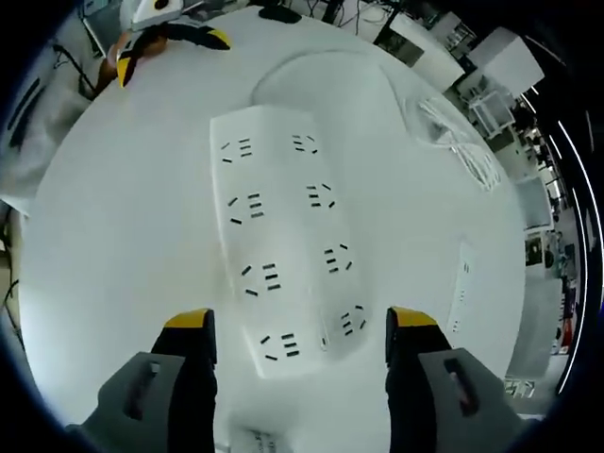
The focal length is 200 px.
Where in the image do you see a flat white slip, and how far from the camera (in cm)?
(462, 283), 19.9 cm

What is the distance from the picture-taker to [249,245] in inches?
4.66

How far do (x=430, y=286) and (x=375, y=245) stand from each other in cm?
9.1

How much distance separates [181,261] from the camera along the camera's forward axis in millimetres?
130

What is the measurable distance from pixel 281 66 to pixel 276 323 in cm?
28.6

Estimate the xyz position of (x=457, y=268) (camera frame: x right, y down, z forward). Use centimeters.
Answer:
(20.6, 5.5, 20.0)

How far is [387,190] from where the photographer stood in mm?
190

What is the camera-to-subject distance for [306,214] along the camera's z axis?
12.9cm

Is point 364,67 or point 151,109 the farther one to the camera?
point 364,67

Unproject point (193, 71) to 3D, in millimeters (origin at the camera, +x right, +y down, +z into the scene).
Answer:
(-141, -205, 175)

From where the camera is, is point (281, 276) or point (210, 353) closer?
point (210, 353)

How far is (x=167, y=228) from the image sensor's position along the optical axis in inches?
5.21

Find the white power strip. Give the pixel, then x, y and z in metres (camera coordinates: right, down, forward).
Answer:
(283, 255), at (-0.010, 0.017, 0.119)

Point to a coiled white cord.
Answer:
(453,142)

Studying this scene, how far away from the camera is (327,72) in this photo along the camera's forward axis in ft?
0.727

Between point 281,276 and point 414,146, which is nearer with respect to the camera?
point 281,276

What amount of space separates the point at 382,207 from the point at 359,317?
0.108 metres

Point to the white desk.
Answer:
(113,236)

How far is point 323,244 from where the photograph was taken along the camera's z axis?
12.5 cm

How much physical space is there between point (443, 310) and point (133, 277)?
317mm

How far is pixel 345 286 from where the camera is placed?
12.4cm
